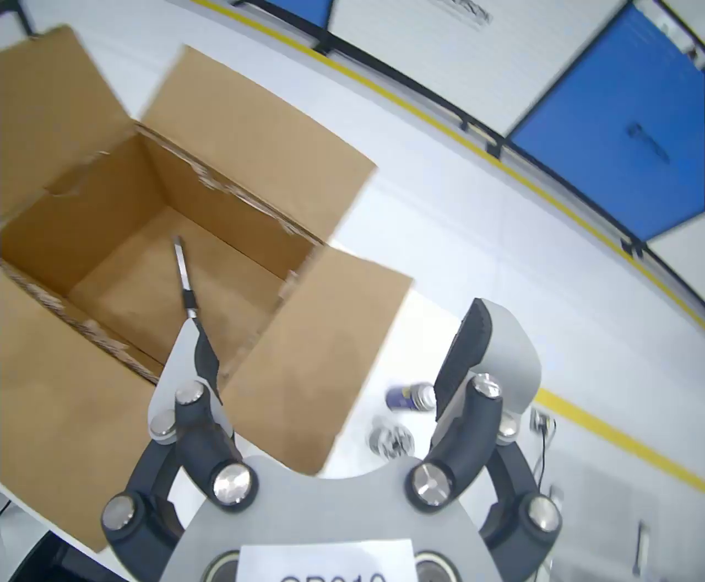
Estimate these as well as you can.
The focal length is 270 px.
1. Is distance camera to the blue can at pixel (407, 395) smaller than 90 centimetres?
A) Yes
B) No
A
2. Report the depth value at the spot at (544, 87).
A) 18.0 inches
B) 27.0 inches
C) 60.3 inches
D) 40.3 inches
C
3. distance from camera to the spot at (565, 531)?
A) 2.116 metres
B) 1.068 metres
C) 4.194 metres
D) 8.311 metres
B
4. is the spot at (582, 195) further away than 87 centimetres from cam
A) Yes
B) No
A
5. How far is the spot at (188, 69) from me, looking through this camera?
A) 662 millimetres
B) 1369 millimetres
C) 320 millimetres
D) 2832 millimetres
C
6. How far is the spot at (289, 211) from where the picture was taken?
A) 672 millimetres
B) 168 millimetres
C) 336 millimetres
C
